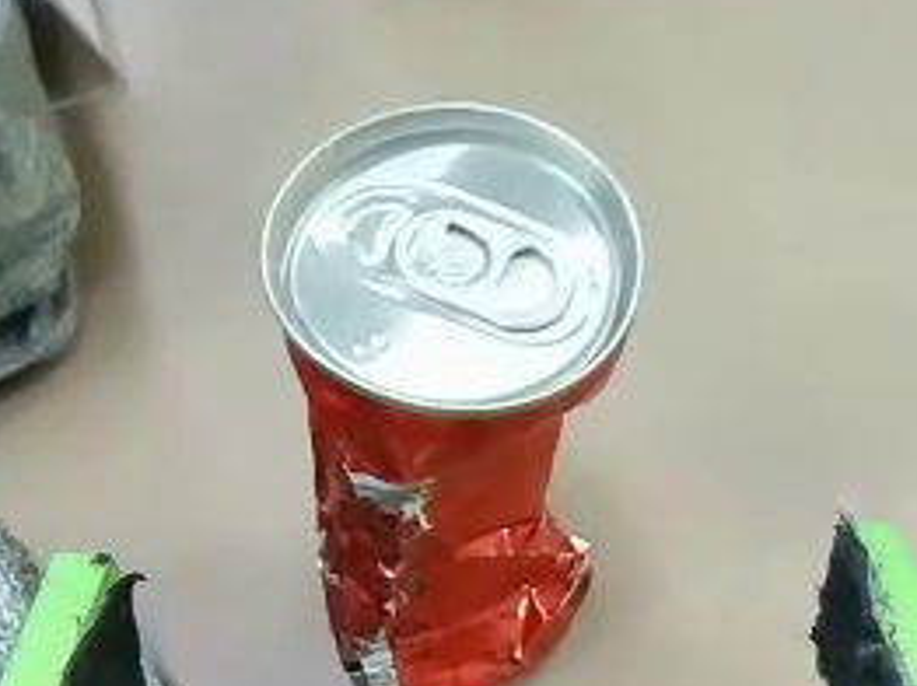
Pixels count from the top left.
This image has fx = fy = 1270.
In the real world, how wide is the red dented can (mm)?
Approx. 42 millimeters.

depth of the red dented can
(Unit: mm)
Approx. 172 millimeters.

